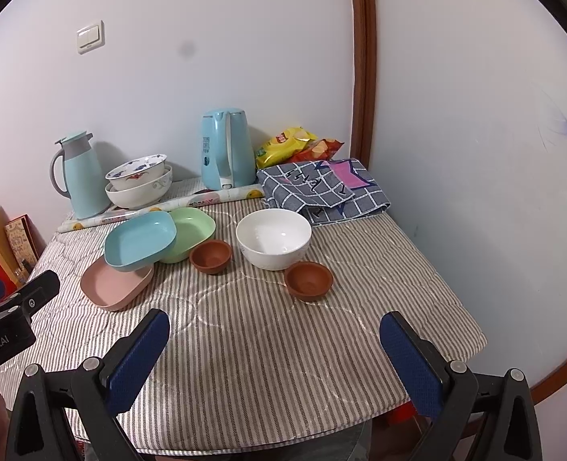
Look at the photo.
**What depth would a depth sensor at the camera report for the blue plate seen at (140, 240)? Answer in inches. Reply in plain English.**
16.3 inches.

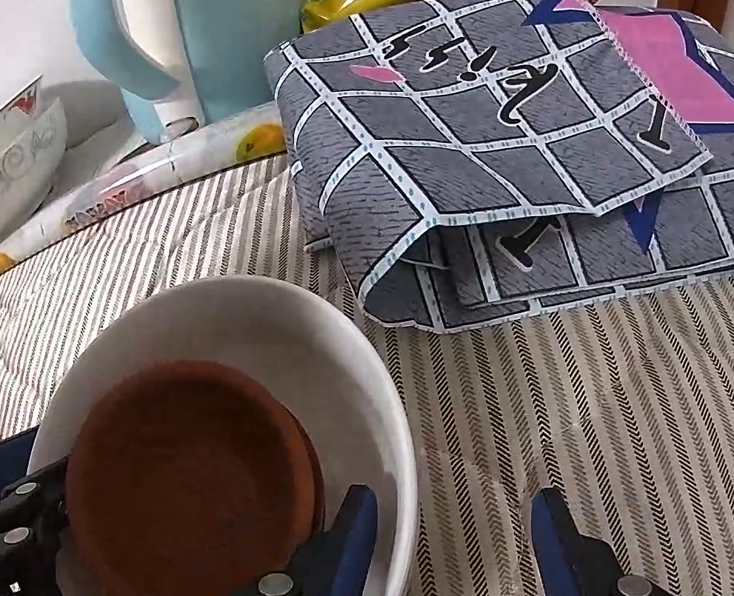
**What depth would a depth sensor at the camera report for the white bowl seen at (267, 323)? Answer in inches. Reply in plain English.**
5.0 inches.

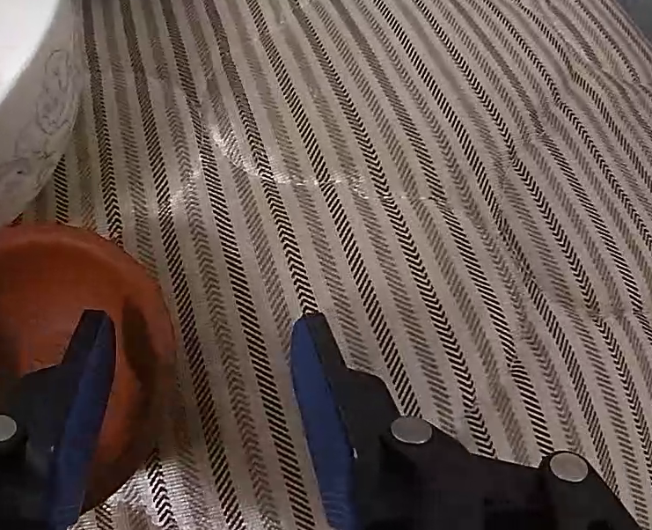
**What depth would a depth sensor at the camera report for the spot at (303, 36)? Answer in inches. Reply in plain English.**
7.2 inches.

